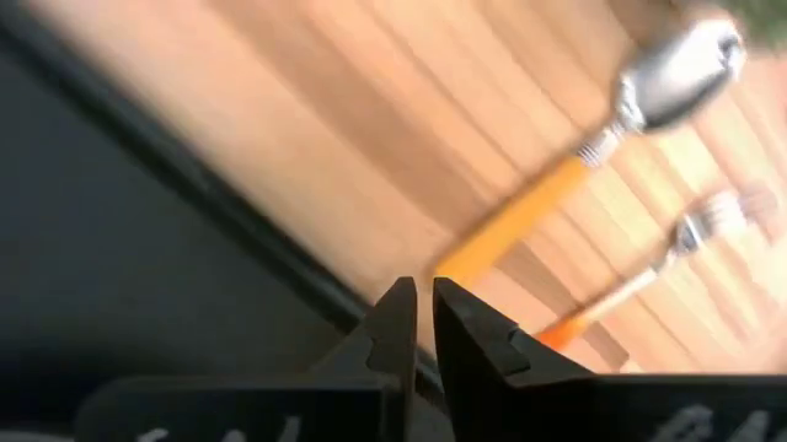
From the camera's view, does the fork located at (652, 270) add to the count of things on the gripper's right side?
Yes

If you covered the half of the photo that does show the spoon located at (615, 135), which half would stay visible, left or right?
Left

To get closer to the spoon located at (615, 135), which way should the gripper slide sideways in the camera's view, right or left?
Right

Tearing strips off a print of this image starting at its top, which of the spoon located at (615, 135) or the fork located at (652, 270) is torn away first?
The spoon

